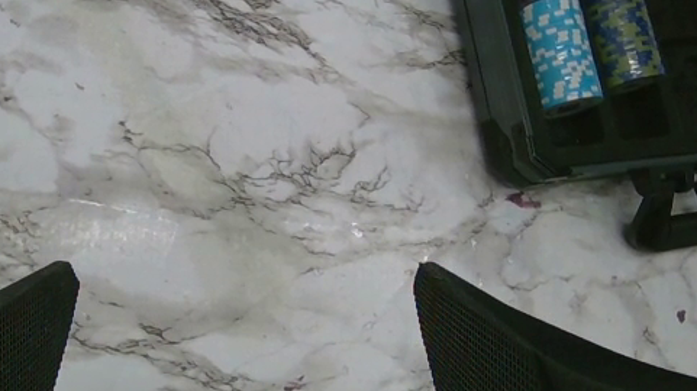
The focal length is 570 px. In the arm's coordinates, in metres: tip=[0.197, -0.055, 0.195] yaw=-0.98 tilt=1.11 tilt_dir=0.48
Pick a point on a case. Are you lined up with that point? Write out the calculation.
Case: at (660, 135)
Where the gripper would land if lowered vertically: (182, 307)
Error right in the image ≈ 0.303 m
Error up in the image ≈ 0.112 m
Image right, in the arm's axes = (cos(yaw), sin(yaw)) = (cos(-0.98), sin(-0.98)) = (0.557, -0.830)
Image up, in the arm's axes = (-sin(yaw), cos(yaw)) = (0.830, 0.557)
Move = error right × image right + error up × image up = 0.303 × (0.557, -0.830) + 0.112 × (0.830, 0.557) = (0.262, -0.189) m
Target = tip + move = (0.197, -0.055) + (0.262, -0.189) = (0.459, -0.244) m
Length of the move = √(0.262² + (-0.189)²) = 0.323 m
Lined up (within 0.02 m)? 0.323 ≥ 0.02, so no
